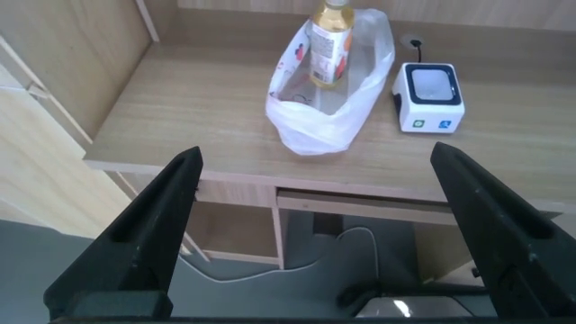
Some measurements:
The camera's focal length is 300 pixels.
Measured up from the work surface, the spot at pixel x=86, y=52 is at 8.8 cm.
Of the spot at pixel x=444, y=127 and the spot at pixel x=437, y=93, the spot at pixel x=444, y=127 is lower.
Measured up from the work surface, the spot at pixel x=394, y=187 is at 0.0 cm.
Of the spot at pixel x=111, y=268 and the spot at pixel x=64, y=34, the spot at pixel x=111, y=268 is higher.
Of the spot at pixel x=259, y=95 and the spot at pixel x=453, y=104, the spot at pixel x=259, y=95 is lower.
